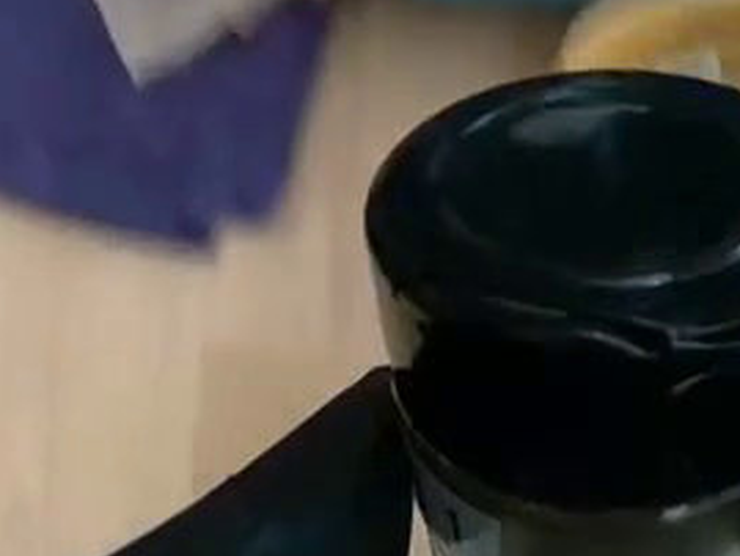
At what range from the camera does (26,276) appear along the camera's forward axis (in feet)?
1.020

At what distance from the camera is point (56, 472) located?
1.002 feet

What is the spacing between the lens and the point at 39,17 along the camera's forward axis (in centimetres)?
31.0

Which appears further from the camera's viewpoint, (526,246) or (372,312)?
(372,312)

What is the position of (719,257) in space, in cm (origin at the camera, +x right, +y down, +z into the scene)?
(2.9, -0.2, 7.2)

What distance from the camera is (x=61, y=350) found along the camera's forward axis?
307mm

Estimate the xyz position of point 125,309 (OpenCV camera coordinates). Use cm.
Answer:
(-7.8, 1.0, 30.5)

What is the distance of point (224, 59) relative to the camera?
291mm

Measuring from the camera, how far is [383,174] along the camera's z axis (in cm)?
8.9

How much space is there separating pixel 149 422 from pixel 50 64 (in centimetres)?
12.0

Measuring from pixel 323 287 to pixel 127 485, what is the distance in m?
0.089

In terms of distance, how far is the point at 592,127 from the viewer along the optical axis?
8.8 centimetres

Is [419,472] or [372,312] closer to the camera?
[419,472]

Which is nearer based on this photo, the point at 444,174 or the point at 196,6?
the point at 444,174

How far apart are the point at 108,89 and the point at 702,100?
244 millimetres

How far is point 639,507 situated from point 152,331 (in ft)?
0.805

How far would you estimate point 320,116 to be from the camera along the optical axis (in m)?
0.297
